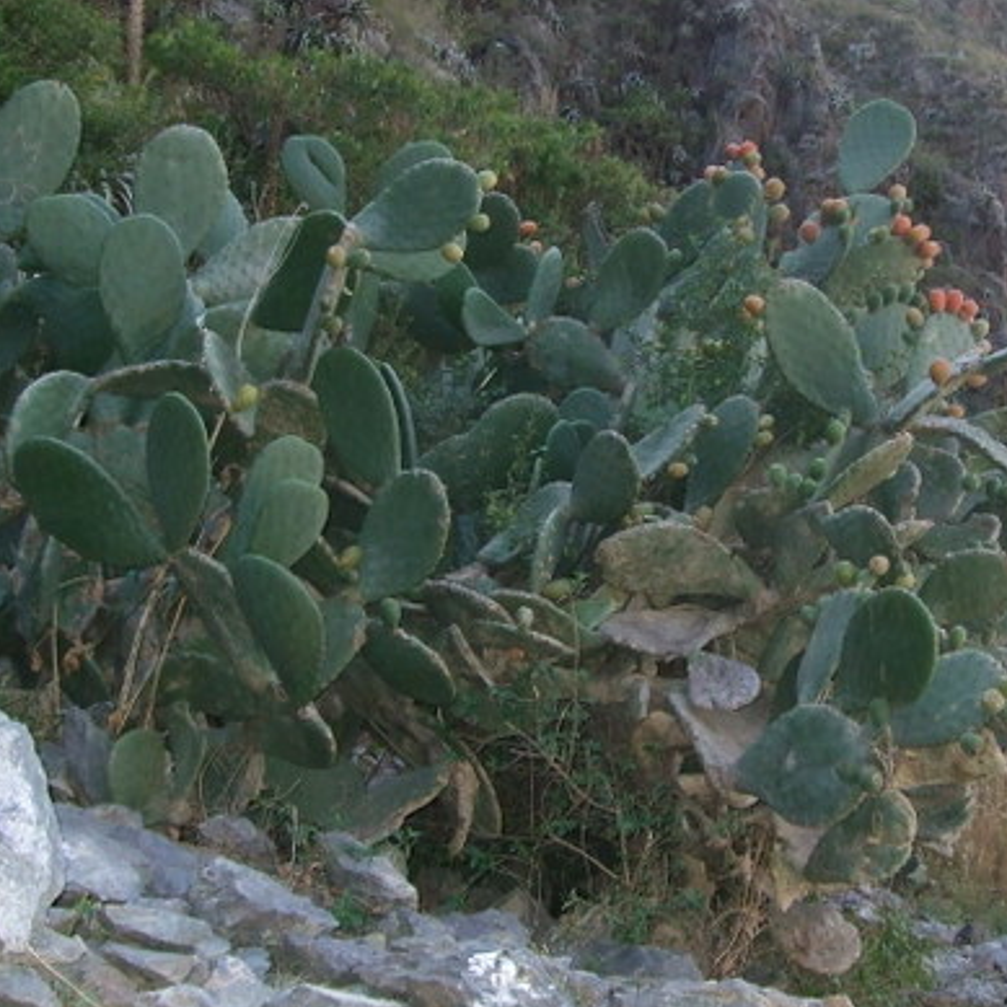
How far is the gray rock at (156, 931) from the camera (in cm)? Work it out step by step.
Opposite edges: (104, 927), (228, 943)
Physical size: about 19.4 cm
Apparent size = sqrt((228 - 104)^2 + (943 - 927)^2) = 125 px
Focal length: about 1790 px
Depth = focal length * physical size / apparent size = 1790 * 19.4 / 125 = 277.8 cm
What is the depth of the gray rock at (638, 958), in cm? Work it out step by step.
Opposite edges: (573, 955), (698, 966)
Physical size: about 25.6 cm
Apparent size = sqrt((698 - 573)^2 + (966 - 955)^2) = 125 px
Depth = focal length * physical size / apparent size = 1790 * 25.6 / 125 = 366.6 cm
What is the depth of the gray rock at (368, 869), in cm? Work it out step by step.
Opposite edges: (317, 841), (418, 906)
Physical size: about 22.6 cm
Apparent size = sqrt((418 - 317)^2 + (906 - 841)^2) = 120 px
Depth = focal length * physical size / apparent size = 1790 * 22.6 / 120 = 337.1 cm
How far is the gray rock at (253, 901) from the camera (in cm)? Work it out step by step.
Opposite edges: (200, 868), (330, 933)
Physical size: about 24.4 cm
Apparent size = sqrt((330 - 200)^2 + (933 - 868)^2) = 145 px
Depth = focal length * physical size / apparent size = 1790 * 24.4 / 145 = 301.2 cm
